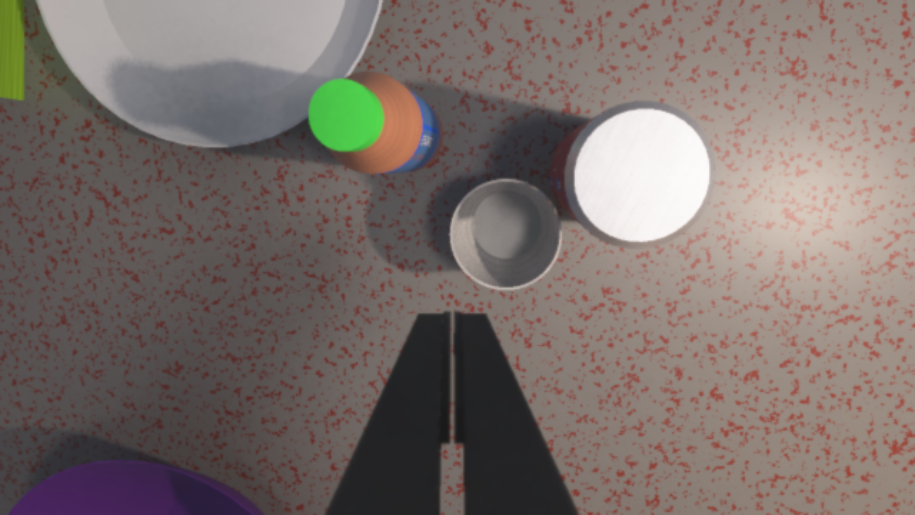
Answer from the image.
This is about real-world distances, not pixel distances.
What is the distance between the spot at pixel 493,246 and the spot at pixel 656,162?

15.2 centimetres

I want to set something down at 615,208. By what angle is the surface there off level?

0°

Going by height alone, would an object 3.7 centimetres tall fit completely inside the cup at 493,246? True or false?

true

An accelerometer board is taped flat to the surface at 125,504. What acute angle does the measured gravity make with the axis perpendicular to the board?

48°

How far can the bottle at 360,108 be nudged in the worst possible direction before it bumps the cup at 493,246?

3.4 centimetres

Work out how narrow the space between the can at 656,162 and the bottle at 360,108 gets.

7.4 centimetres

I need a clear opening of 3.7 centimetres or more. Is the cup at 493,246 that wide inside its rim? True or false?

true

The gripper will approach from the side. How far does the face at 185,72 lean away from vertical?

90°

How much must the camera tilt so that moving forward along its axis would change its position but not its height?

79°

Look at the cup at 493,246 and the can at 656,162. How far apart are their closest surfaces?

0.4 centimetres

